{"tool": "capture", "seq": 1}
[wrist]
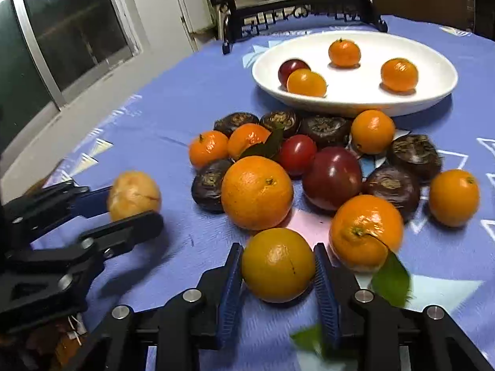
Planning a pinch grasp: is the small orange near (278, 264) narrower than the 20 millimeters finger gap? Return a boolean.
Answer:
false
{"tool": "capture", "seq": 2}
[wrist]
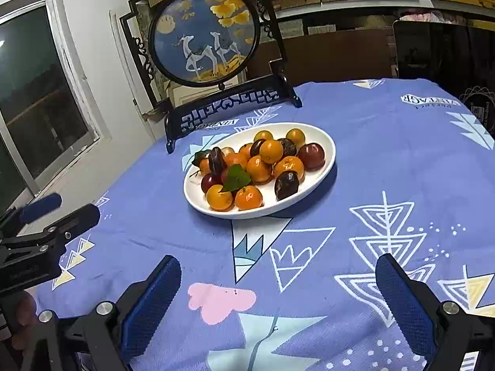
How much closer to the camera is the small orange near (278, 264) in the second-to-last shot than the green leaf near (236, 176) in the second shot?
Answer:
244 millimeters
